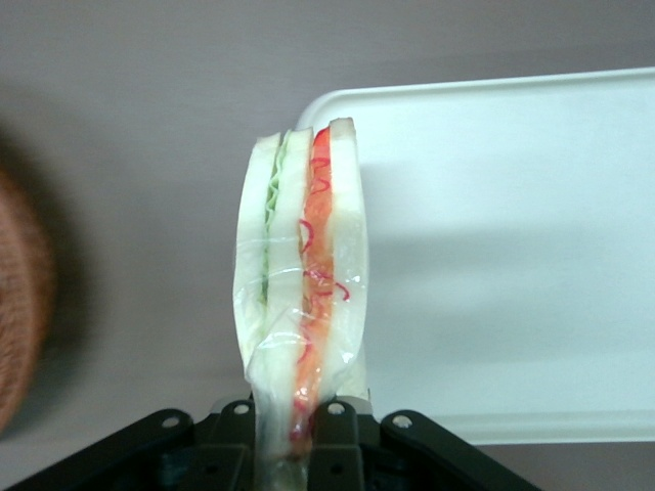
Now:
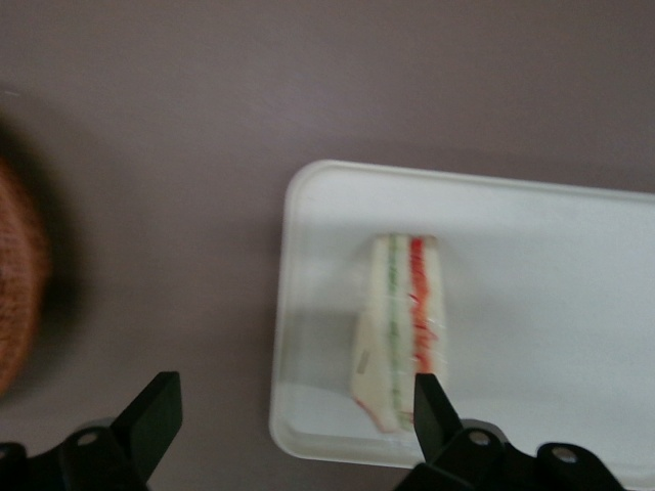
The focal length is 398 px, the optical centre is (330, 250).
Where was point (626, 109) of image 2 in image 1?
out of view
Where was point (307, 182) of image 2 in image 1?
[316, 122]
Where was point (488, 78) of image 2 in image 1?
out of view
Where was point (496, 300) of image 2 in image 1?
[560, 224]
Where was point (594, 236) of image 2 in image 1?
out of view
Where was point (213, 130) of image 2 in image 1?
[203, 83]
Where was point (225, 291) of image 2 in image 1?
hidden
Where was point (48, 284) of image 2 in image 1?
[55, 288]
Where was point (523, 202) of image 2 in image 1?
[573, 100]
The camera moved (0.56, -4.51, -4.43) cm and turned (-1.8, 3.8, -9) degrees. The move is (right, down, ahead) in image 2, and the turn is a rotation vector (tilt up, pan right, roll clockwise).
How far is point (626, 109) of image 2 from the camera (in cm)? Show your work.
Same point in image 1: out of view, so can't triangulate
Depth by eye ≈ 30.1 cm
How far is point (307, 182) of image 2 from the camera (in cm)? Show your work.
Same point in image 1: (316, 122)
Lens distortion: small
With the camera's turn undone = (316, 122) rotated by (1.8, -3.8, 9) degrees = (311, 105)
Shift in y = 105 - 182 = -77 px
Pixels from centre = 105 - 250 = -145 px
Depth = (focal length · move down - pixels from centre · move ahead) / shift = (398 · (-4.51) - (-145) · (-4.43)) / (-77) = (-1794.98 - 642.35) / (-77) = -2437.33 / (-77) = 31.7 cm
